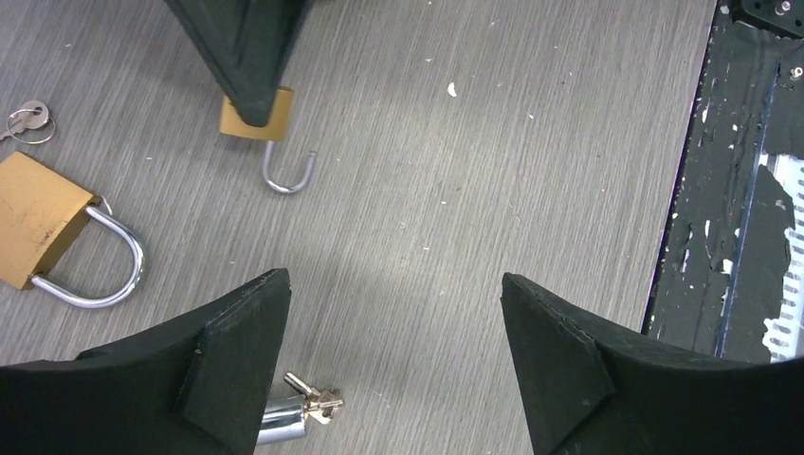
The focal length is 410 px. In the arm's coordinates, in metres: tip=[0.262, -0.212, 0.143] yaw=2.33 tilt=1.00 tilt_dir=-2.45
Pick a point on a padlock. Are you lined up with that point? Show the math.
Padlock: at (48, 208)
Going straight down, the gripper lands at: (373, 279)
Offset right in the image ≈ -0.191 m
Offset up in the image ≈ 0.040 m
Image right, in the arm's axes = (cos(yaw), sin(yaw)) = (cos(2.33), sin(2.33)) = (-0.688, 0.725)
Image up, in the arm's axes = (-sin(yaw), cos(yaw)) = (-0.725, -0.688)
Move = offset right × image right + offset up × image up = -0.191 × (-0.688, 0.725) + 0.040 × (-0.725, -0.688) = (0.102, -0.166) m
New position = tip + move = (0.262, -0.212) + (0.102, -0.166) = (0.364, -0.378) m
Length of the move = √(0.102² + (-0.166)²) = 0.195 m
Lined up (within 0.02 m)? 0.195 ≥ 0.02, so no
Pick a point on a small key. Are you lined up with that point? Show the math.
Small key: at (28, 120)
Going straight down, the gripper lands at: (373, 279)
Offset right in the image ≈ -0.216 m
Offset up in the image ≈ 0.096 m
Image right, in the arm's axes = (cos(yaw), sin(yaw)) = (cos(2.33), sin(2.33)) = (-0.688, 0.725)
Image up, in the arm's axes = (-sin(yaw), cos(yaw)) = (-0.725, -0.688)
Move = offset right × image right + offset up × image up = -0.216 × (-0.688, 0.725) + 0.096 × (-0.725, -0.688) = (0.079, -0.223) m
New position = tip + move = (0.262, -0.212) + (0.079, -0.223) = (0.341, -0.435) m
Length of the move = √(0.079² + (-0.223)²) = 0.237 m
Lined up (within 0.02 m)? 0.237 ≥ 0.02, so no
